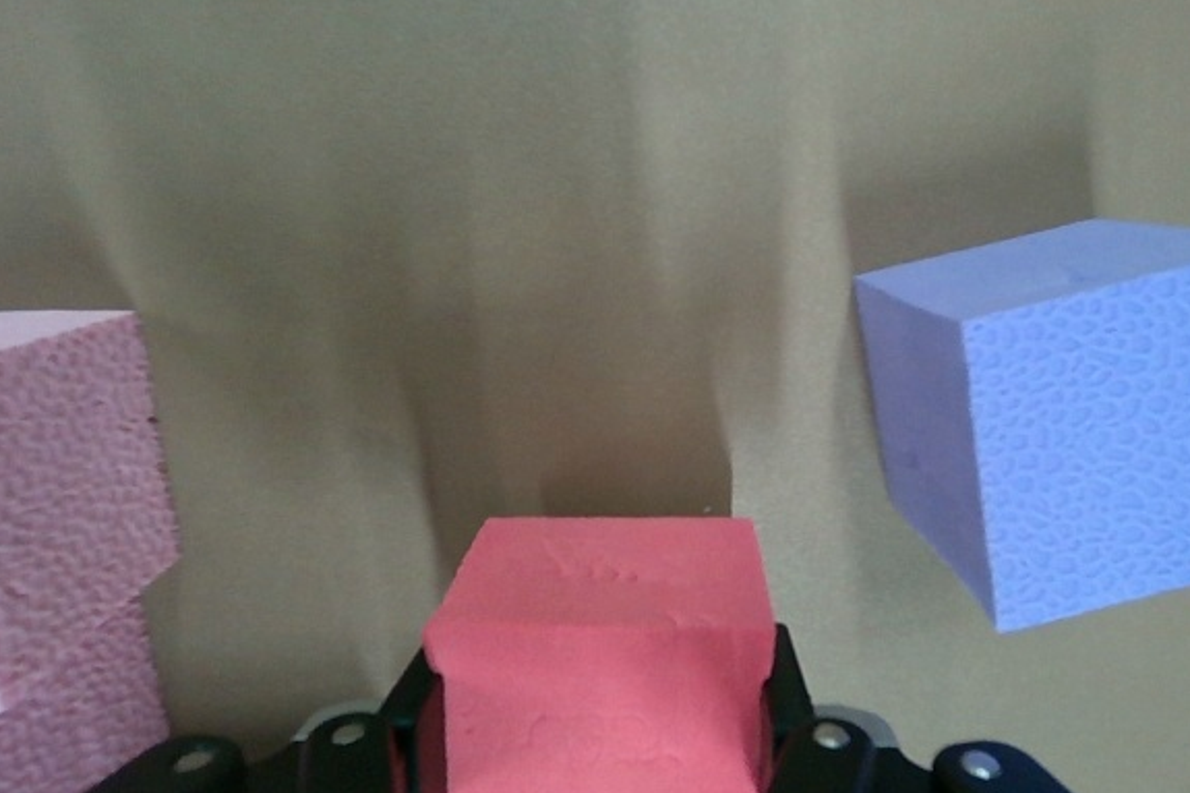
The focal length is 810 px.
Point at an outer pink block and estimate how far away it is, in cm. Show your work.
Position in the image: (81, 504)
Endpoints: (84, 313), (84, 634)
Size in pixels = 634 − 313 = 321 px
Physical size ≈ 6.5 cm
Distance from the camera = focal length × physical size ÷ size in pixels = 810 × 6.5 ÷ 321 = 16.4 cm
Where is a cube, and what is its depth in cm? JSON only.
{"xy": [1089, 384], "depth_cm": 13.2}
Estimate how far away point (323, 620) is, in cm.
19.8
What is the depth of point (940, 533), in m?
0.164
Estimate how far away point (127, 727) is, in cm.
18.7
